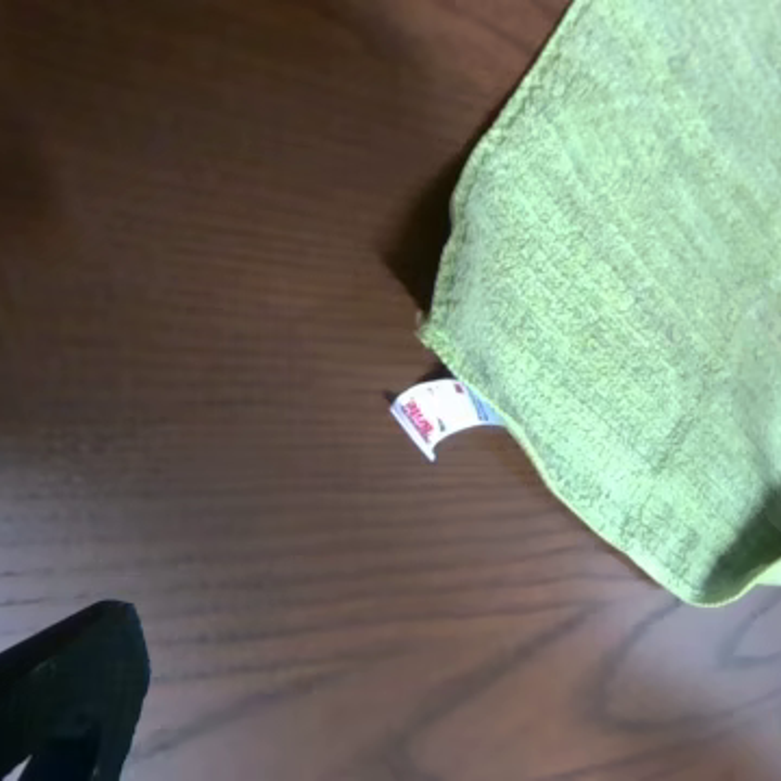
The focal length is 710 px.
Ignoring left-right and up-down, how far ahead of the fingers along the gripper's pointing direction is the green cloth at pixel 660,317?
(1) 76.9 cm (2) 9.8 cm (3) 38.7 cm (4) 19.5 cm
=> (4)
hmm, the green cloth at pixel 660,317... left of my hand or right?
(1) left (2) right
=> (2)
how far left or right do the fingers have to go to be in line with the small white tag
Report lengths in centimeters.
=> Left by 0.6 cm.
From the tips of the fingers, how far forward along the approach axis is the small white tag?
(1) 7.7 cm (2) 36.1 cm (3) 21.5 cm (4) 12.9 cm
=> (4)
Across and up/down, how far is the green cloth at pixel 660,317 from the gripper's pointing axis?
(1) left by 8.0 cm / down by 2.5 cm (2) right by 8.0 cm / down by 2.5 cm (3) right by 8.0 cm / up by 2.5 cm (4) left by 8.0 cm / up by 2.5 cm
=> (2)
